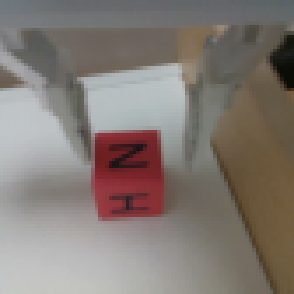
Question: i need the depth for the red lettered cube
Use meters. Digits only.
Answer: 0.179

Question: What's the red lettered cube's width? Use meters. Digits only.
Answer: 0.032

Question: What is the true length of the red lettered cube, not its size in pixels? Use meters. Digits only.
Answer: 0.045

